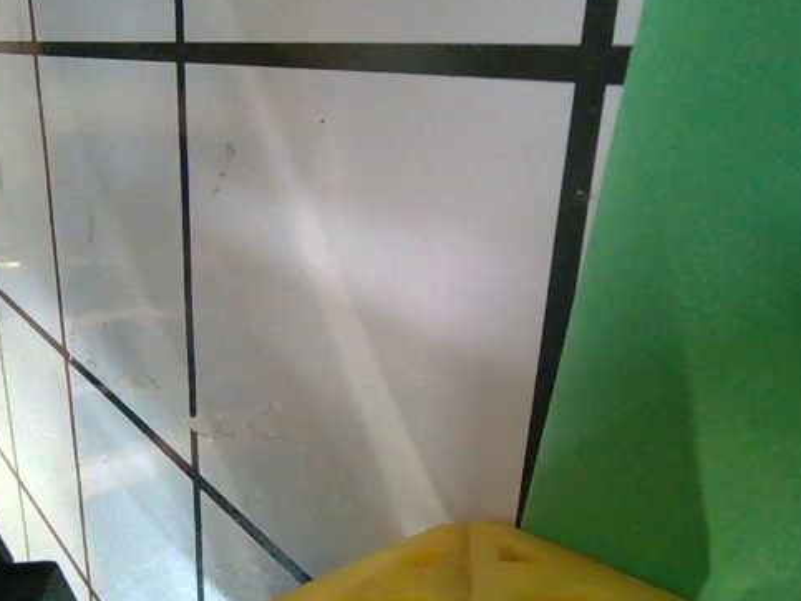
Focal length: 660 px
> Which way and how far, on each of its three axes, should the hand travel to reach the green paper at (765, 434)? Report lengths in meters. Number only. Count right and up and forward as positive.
(+0.028, +0.033, -0.016)
